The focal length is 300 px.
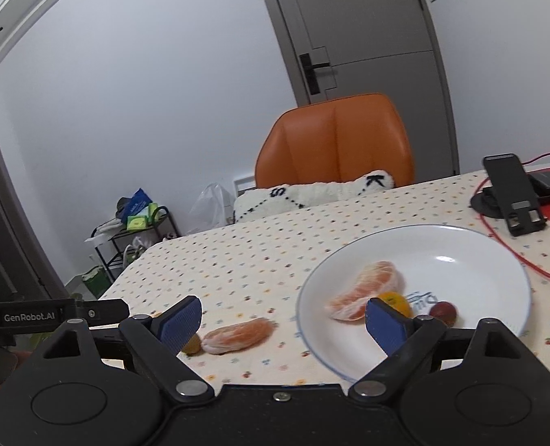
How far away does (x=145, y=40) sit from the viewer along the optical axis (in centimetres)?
150.6

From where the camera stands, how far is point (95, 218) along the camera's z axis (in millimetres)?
2104

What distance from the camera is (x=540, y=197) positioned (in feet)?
1.007

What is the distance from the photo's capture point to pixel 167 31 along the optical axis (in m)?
1.477

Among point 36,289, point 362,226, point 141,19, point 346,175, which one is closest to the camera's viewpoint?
point 362,226

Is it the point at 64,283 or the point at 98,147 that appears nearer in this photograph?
the point at 98,147

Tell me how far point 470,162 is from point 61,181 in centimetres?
286.7

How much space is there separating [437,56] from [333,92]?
0.664 meters

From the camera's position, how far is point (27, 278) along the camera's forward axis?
2192 millimetres

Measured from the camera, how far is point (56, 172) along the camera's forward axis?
196.4 cm

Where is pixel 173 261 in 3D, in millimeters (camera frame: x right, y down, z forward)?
(-181, 67, 518)

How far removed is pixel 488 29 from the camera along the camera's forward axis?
79.3 cm

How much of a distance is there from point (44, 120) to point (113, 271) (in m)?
1.340

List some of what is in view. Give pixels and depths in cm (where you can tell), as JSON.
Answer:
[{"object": "red cable", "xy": [525, 260]}, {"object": "red fruit", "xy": [444, 310], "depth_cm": 20.7}, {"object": "white plate", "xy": [473, 253], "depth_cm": 25.4}]

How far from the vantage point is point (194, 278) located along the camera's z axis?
441mm

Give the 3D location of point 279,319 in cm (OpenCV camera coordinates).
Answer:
(0.4, 10.1, 30.7)

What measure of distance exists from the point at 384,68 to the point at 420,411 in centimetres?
175.0

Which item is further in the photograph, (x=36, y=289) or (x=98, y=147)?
(x=36, y=289)
